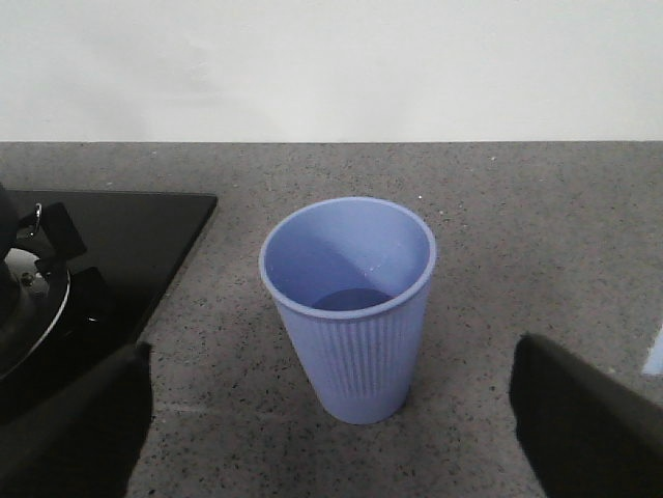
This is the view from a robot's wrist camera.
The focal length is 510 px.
<question>Going by depth from the camera, is the spot at column 429, row 97 the nearer one relative to the spot at column 568, row 369?
1. Yes
2. No</question>
<answer>2</answer>
<question>Is distance camera to the spot at column 272, row 67 smaller than 9 in?
1. No
2. Yes</question>
<answer>1</answer>
<question>Distance of the spot at column 451, row 242 from the lens?
1. 15.4 in
2. 4.0 in
3. 7.8 in
4. 30.3 in</question>
<answer>1</answer>
<question>The spot at column 156, row 282 is how far from the camera?
1. 31.7 in
2. 14.9 in</question>
<answer>2</answer>
<question>Could you work out the distance between the spot at column 451, row 242 and the spot at column 200, row 191?
1. 5.3 in
2. 9.4 in
3. 16.5 in
4. 29.0 in</question>
<answer>2</answer>
<question>Estimate how far from the lens the spot at column 200, row 191 is.
1. 33.7 in
2. 10.6 in
3. 18.9 in
4. 60.3 in</question>
<answer>3</answer>
